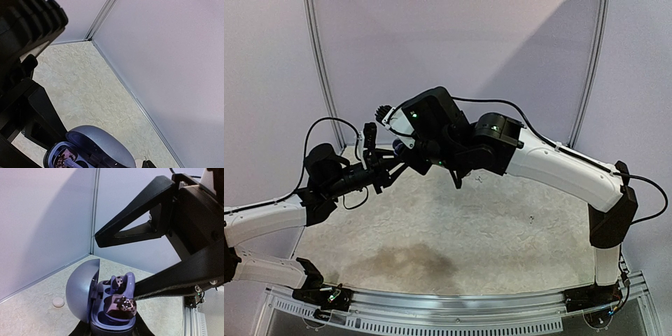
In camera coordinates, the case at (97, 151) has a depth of 98 millimetres.
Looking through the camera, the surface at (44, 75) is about 508 millimetres away.
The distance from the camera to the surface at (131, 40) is 658 millimetres.
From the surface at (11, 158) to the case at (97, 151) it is 58 millimetres.
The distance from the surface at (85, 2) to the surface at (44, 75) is 349 millimetres.
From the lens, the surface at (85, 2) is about 587 millimetres away.
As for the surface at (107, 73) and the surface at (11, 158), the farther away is the surface at (107, 73).
